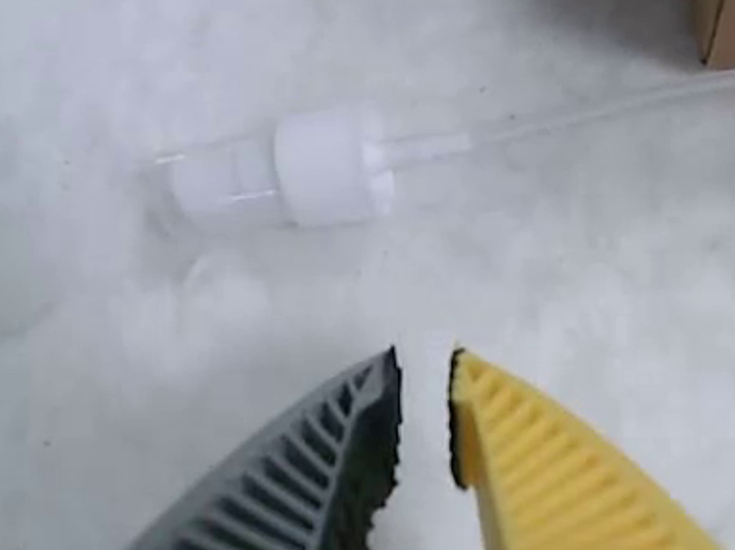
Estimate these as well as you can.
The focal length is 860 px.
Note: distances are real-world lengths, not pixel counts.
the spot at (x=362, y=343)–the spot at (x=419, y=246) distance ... 0.022 meters
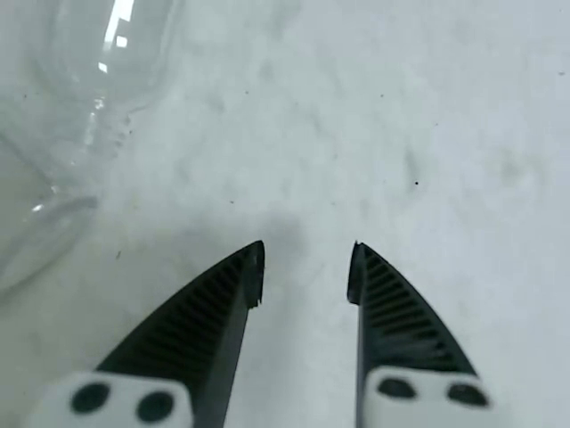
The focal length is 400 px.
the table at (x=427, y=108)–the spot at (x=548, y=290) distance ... 0.087 meters
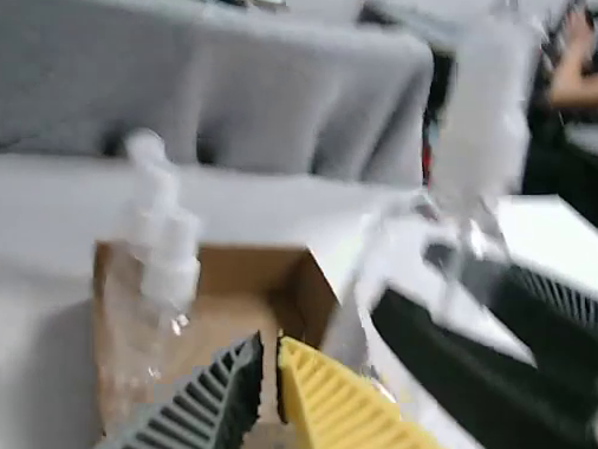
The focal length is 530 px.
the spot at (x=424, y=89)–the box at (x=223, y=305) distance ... 0.322 meters
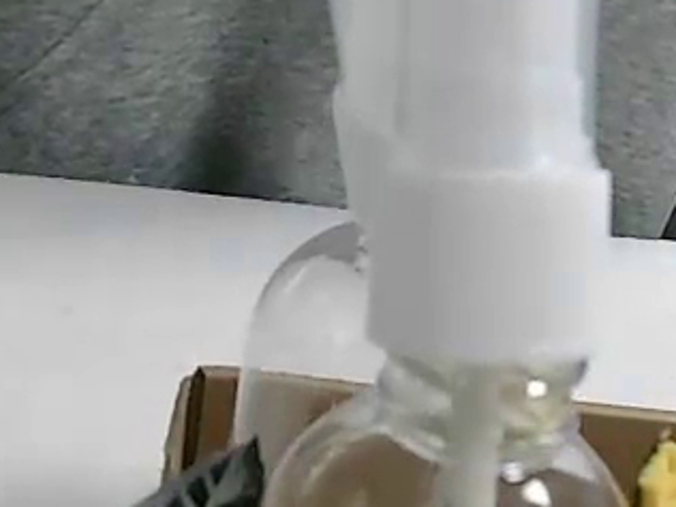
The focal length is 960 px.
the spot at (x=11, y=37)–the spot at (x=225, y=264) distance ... 0.117 meters
